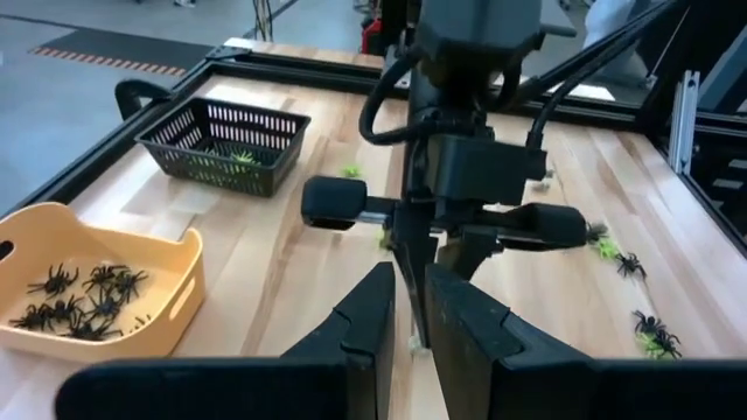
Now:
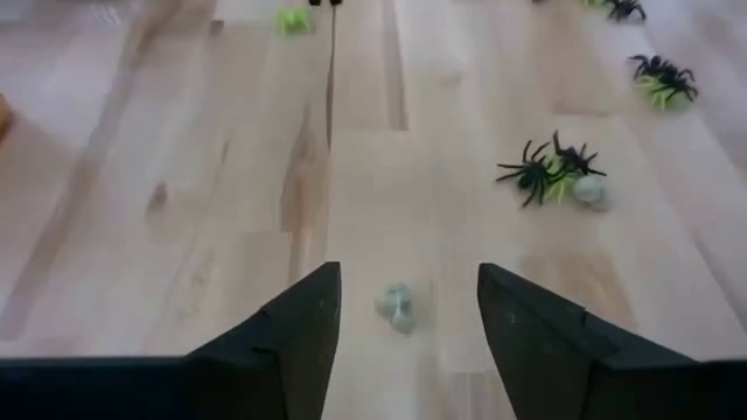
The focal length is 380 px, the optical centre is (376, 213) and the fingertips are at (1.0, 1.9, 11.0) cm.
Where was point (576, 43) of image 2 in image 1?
[592, 292]
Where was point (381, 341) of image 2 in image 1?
out of view
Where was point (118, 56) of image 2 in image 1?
[269, 259]
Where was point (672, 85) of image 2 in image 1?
[663, 347]
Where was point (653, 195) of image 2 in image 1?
out of view
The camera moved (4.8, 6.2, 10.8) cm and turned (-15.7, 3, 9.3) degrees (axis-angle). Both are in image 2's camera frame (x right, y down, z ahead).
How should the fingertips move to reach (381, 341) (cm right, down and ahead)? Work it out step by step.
In image 1: out of view, so can't triangulate
Estimated depth ~ 15.0 cm
Right of the camera = (x - centre x) * depth / focal length = (381 - 376) * 15.0 / 380 = 0.2 cm
Down from the camera = (y - centre y) * depth / focal length = (341 - 213) * 15.0 / 380 = 5.1 cm
Offset = (right, down, depth) - fingertips = (0.2, 5.1, 15.0) - (1.0, 1.9, 11.0) = (-0.8, 3.2, 4.0) cm
If I closed now, would that point be between the fingertips? no
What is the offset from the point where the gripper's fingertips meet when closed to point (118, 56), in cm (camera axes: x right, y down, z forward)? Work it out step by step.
In image 1: (269, 259)
Lens distortion: small
With the camera's turn undone = (269, 259) rotated by (15.7, -3, -9.3) degrees = (248, 173)
Shift in x = 248 - 118 = 130 px
Pixels from centre = 248 - 376 = -128 px
Depth = (focal length * move right - pixels from centre * move ahead) / shift = (380 * 4.8 - (-128) * 10.8) / 130 = (1824 - (-1382.4)) / 130 = 3206.4 / 130 = 24.7 cm
Right of the camera ~ -17.1 cm
Down from the camera ~ -10.3 cm
Offset = (right, down, depth) - fingertips = (-17.1, -10.3, 24.7) - (1.0, 1.9, 11.0) = (-18.1, -12.2, 13.7) cm
If I closed now, would that point be between the fingertips? no
